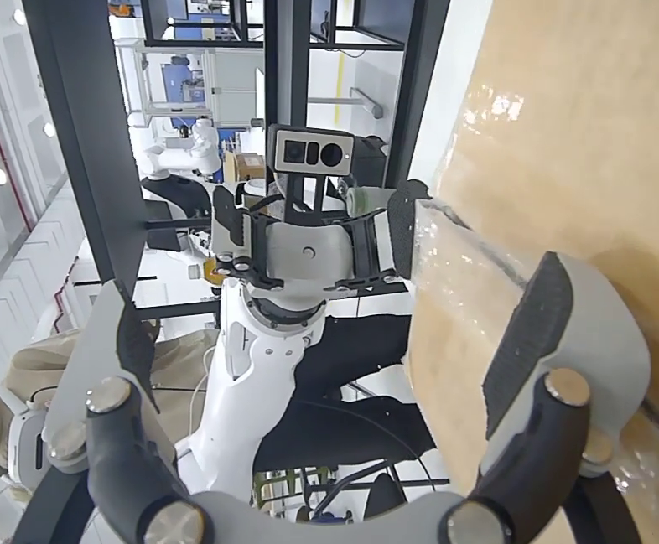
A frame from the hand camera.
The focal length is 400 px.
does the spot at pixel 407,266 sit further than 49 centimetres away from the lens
no
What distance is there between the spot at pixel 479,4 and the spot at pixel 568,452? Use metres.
Around 0.449 metres.
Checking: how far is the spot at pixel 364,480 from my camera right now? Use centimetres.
The spot at pixel 364,480 sits about 140.7 centimetres away.
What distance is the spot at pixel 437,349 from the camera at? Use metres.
About 0.193 metres.
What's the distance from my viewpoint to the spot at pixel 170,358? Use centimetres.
The depth is 94.7 centimetres.
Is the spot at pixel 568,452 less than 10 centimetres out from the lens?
yes
